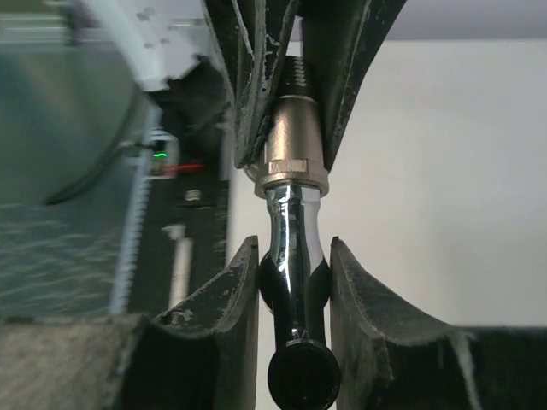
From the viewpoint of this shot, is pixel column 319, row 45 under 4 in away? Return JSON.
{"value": false}

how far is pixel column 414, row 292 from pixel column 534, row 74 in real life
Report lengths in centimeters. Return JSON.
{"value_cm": 48.1}

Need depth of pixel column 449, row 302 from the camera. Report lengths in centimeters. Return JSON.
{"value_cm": 43.2}

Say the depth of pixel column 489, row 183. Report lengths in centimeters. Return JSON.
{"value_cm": 51.1}

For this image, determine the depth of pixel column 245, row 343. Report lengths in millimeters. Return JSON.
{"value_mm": 78}

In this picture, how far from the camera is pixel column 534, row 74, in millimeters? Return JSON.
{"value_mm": 616}

